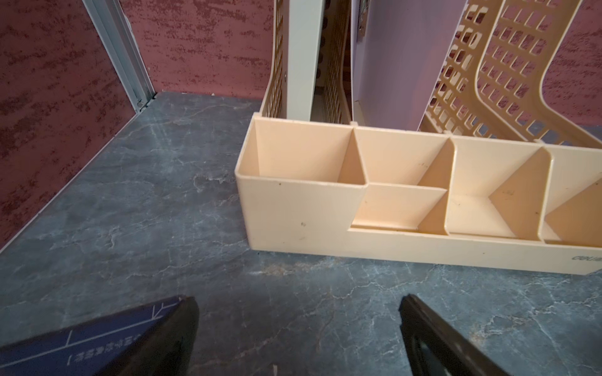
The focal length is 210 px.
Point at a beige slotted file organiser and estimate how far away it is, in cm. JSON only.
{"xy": [350, 191], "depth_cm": 13.3}
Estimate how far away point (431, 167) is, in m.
0.190
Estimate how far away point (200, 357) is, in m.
0.143
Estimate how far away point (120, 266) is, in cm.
17.9
